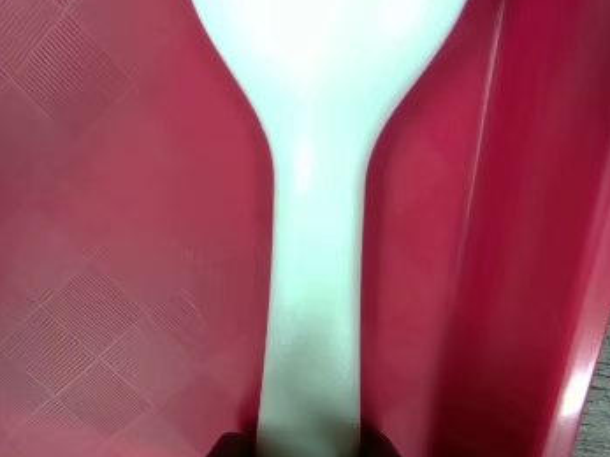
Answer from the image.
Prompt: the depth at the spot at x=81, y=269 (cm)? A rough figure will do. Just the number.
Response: 9

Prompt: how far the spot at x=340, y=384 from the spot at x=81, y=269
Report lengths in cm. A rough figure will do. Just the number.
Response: 4

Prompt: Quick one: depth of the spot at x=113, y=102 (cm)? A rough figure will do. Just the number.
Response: 8

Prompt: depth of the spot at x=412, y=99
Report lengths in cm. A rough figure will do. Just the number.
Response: 8

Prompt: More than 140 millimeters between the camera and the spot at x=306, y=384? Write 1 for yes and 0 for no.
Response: 0

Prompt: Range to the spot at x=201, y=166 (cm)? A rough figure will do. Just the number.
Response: 8

